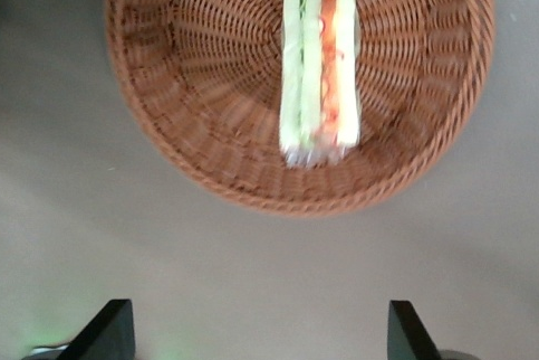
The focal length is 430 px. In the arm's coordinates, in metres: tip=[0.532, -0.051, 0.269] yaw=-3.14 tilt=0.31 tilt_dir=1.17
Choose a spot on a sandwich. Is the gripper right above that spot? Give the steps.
Sandwich: at (320, 59)
Spot straight below the gripper: (301, 157)
Offset right in the image ≈ 0.009 m
Offset up in the image ≈ 0.057 m
Image right, in the arm's axes = (cos(yaw), sin(yaw)) = (cos(-3.14), sin(-3.14)) = (-1.000, -0.002)
Image up, in the arm's axes = (-sin(yaw), cos(yaw)) = (0.002, -1.000)
Move = offset right · image right + offset up · image up = 0.009 · (-1.000, -0.002) + 0.057 · (0.002, -1.000) = (-0.009, -0.057) m
Target = tip + move = (0.532, -0.051) + (-0.009, -0.057) = (0.523, -0.108) m
Distance to move = √((-0.009)² + (-0.057)²) = 0.058 m
Lined up (within 0.02 m)? 0.058 ≥ 0.02, so no
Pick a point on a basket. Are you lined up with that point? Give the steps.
Basket: at (182, 94)
Spot straight below the gripper: (301, 157)
Offset right in the image ≈ -0.122 m
Offset up in the image ≈ 0.007 m
Image right, in the arm's axes = (cos(yaw), sin(yaw)) = (cos(-3.14), sin(-3.14)) = (-1.000, -0.002)
Image up, in the arm's axes = (-sin(yaw), cos(yaw)) = (0.002, -1.000)
Move = offset right · image right + offset up · image up = -0.122 · (-1.000, -0.002) + 0.007 · (0.002, -1.000) = (0.122, -0.007) m
Target = tip + move = (0.532, -0.051) + (0.122, -0.007) = (0.654, -0.058) m
Distance to move = √(0.122² + (-0.007)²) = 0.122 m
Lined up (within 0.02 m)? 0.122 ≥ 0.02, so no
